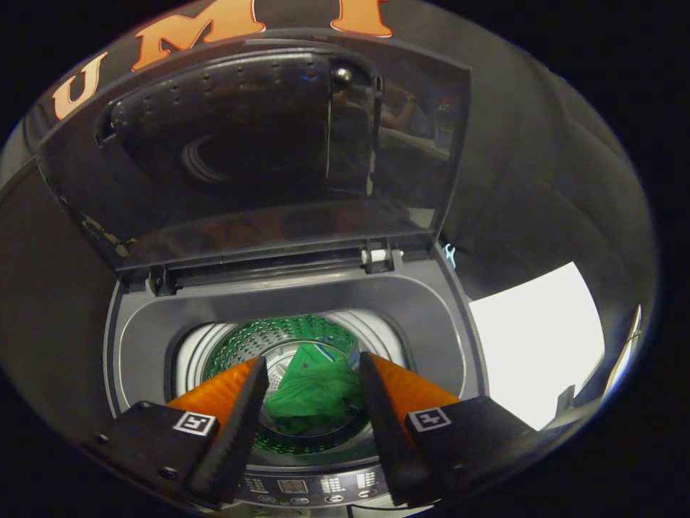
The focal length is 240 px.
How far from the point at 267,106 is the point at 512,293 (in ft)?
1.32

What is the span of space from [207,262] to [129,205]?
106 millimetres

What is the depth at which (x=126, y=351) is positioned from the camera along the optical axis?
0.493 ft

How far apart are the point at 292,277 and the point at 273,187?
10.2cm

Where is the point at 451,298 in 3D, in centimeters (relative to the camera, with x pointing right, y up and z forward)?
(10.9, -4.3, 21.8)

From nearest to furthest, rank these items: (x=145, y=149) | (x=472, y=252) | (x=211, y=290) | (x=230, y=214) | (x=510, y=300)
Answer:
(x=145, y=149) < (x=230, y=214) < (x=211, y=290) < (x=510, y=300) < (x=472, y=252)

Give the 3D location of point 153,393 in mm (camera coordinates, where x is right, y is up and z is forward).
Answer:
(-210, -176, 155)

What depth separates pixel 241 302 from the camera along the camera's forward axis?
8.83 inches

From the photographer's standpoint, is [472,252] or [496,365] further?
[472,252]

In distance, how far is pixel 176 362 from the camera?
0.21m

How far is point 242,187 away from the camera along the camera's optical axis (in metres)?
0.16

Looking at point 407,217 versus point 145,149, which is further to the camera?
point 407,217

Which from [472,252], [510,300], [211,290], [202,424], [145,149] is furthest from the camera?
[472,252]

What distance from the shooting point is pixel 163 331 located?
0.684ft

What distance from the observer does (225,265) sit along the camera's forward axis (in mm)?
227

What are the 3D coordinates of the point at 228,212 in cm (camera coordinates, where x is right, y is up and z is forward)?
(-9.5, 4.6, 17.6)

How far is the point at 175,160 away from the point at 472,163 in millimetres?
861

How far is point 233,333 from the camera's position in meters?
0.25

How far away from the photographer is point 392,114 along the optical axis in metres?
0.14

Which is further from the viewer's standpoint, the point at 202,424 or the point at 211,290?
the point at 211,290

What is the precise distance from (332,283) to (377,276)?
0.147 ft

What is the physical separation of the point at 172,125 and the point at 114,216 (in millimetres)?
119

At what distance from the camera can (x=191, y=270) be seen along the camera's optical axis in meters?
0.22
